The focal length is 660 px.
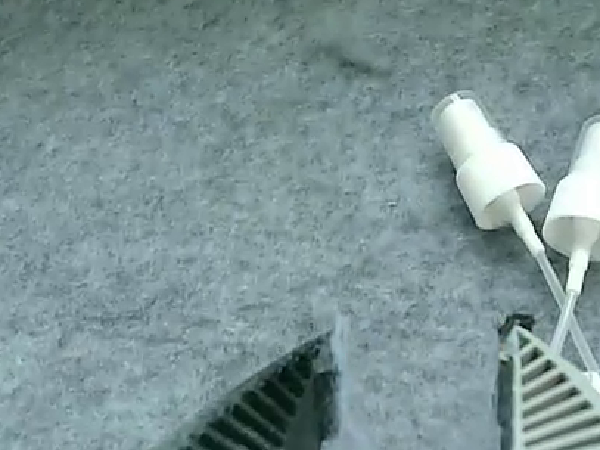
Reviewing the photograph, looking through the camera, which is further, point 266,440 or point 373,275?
point 373,275

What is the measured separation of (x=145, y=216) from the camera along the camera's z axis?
25.0 centimetres

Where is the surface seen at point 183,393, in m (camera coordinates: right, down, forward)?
(-0.036, 0.052, 0.208)

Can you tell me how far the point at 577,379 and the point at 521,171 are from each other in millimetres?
94

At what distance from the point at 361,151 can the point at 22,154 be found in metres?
0.143

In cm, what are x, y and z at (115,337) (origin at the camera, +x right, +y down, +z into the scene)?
(-6.1, 3.7, 22.6)

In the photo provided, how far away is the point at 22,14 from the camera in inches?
13.22

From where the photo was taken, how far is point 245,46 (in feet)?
0.923

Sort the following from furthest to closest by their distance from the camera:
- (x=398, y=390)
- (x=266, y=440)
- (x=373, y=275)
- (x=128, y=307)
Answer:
(x=128, y=307) → (x=373, y=275) → (x=398, y=390) → (x=266, y=440)

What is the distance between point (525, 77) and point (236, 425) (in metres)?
0.176

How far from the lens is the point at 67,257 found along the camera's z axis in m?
0.250

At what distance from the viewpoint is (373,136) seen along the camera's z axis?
0.780 feet

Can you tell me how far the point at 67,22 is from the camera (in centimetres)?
32.3

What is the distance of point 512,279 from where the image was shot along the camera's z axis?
195mm

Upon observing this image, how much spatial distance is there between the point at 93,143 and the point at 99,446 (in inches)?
4.86

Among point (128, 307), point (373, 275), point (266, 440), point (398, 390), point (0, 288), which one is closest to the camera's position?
point (266, 440)

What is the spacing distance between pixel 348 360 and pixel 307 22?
14.8cm

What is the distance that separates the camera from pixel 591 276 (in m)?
0.189

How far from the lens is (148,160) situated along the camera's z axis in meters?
0.264

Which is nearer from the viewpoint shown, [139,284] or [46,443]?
[46,443]

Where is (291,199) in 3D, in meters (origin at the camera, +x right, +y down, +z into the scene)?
(-0.003, -0.009, 0.234)

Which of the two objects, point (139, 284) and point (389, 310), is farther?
point (139, 284)

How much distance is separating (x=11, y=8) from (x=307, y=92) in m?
0.173
